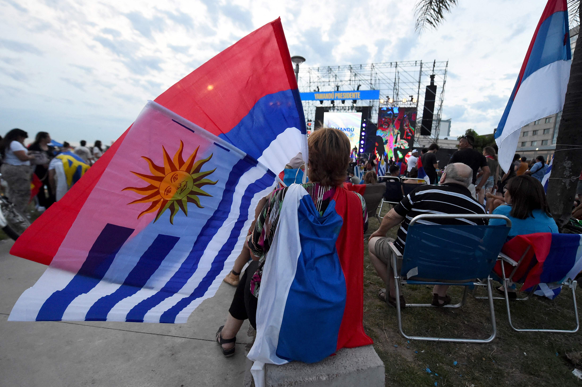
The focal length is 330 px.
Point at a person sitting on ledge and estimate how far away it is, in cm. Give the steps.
Location: (268, 222)
Endpoints: (217, 342), (348, 140)
Apparent size = √((348 − 217)² + (342 − 140)²) = 241 px
Physical size ≈ 91.6 cm
Distance from the camera = focal length × physical size / apparent size = 330 × 91.6 / 241 = 125.4 cm
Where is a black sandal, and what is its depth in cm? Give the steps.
Location: (225, 341)
Endpoints: (218, 328), (231, 355)
Apparent size = √((231 − 218)² + (355 − 328)²) = 30 px
Physical size ≈ 14.1 cm
Distance from the camera = focal length × physical size / apparent size = 330 × 14.1 / 30 = 155.1 cm
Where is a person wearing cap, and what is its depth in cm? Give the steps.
Location: (471, 162)
Endpoints: (462, 136), (476, 199)
Apparent size = √((476 − 462)² + (199 − 136)²) = 65 px
Physical size ≈ 72.6 cm
Distance from the camera = focal length × physical size / apparent size = 330 × 72.6 / 65 = 368.6 cm
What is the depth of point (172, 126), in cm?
110.9
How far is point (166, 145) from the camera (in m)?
1.109
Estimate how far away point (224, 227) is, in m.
1.283
